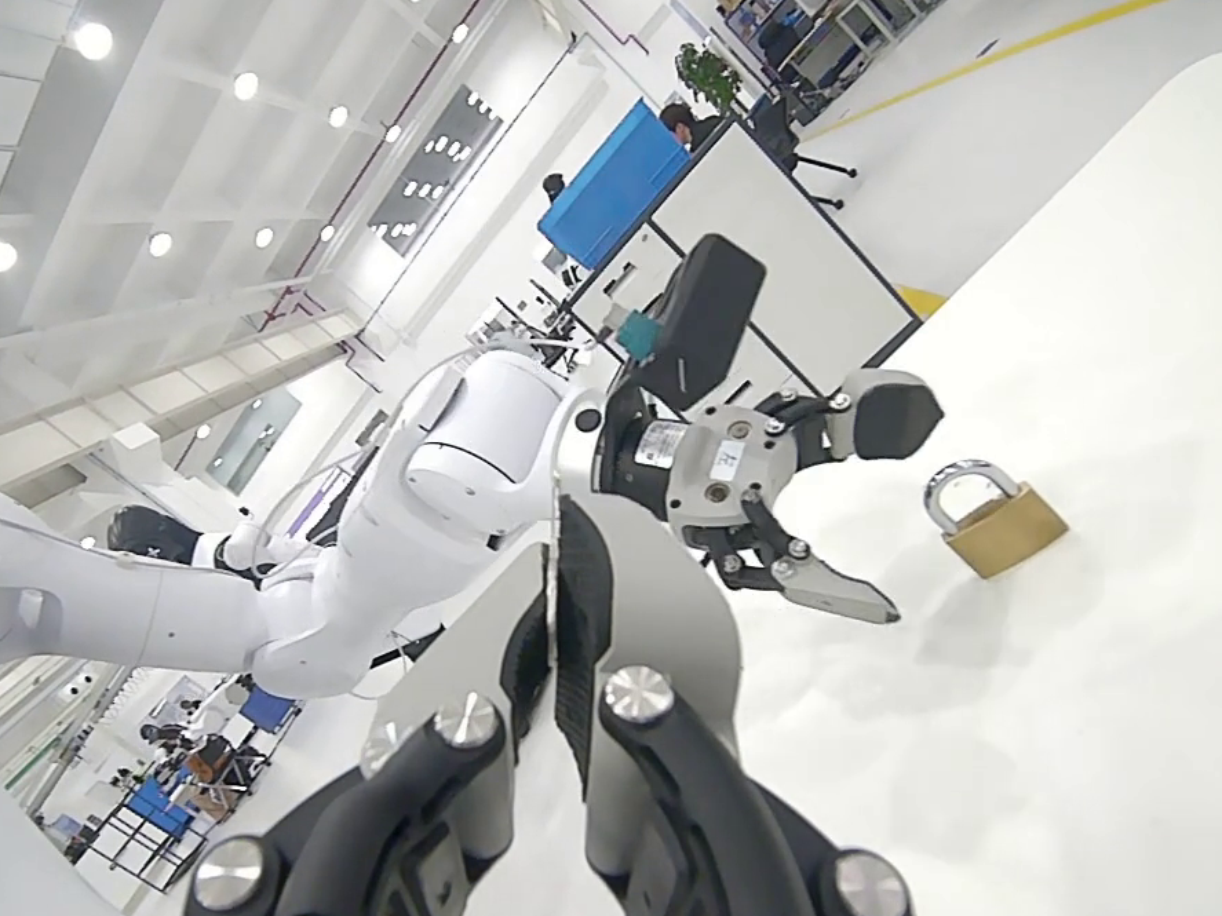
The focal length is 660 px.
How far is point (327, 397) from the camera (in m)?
6.404
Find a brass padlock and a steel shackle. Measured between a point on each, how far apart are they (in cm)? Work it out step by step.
Brass padlock: pixel (1014, 525), depth ≈ 30.2 cm
Steel shackle: pixel (989, 474), depth ≈ 30.0 cm
Difference in the image plane ≈ 2.8 cm
Depth difference = 30.2 − 30.0 = 0.2 cm
Distance = √(difference in the image plane² + depth difference²) = √(2.8² + 0.2²) = 2.8 cm
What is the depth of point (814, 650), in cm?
39.6
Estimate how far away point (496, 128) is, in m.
6.079
